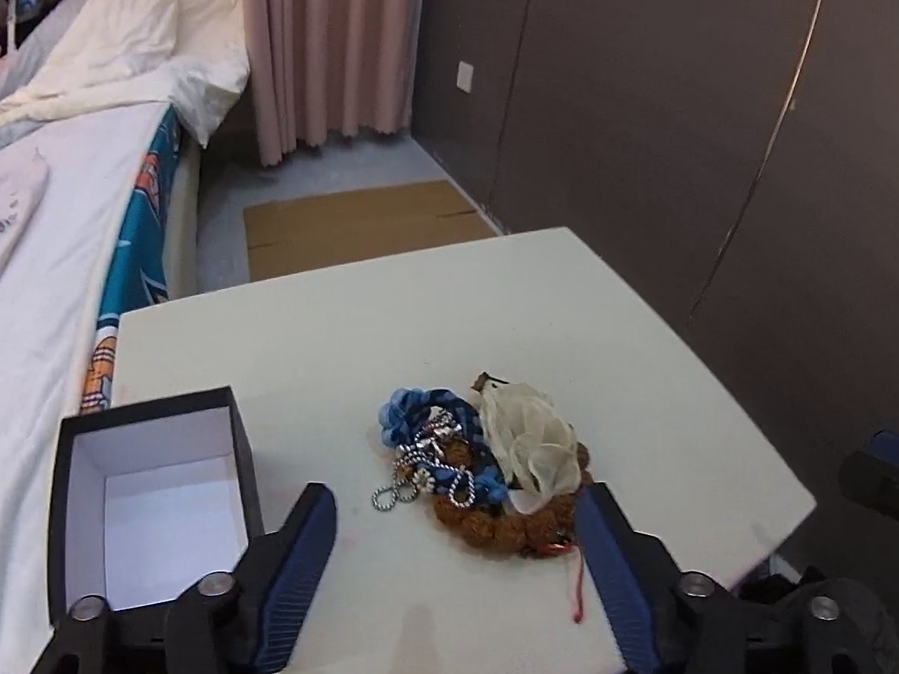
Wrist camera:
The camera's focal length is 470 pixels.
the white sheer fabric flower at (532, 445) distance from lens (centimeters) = 24.7
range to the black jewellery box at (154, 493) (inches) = 8.9
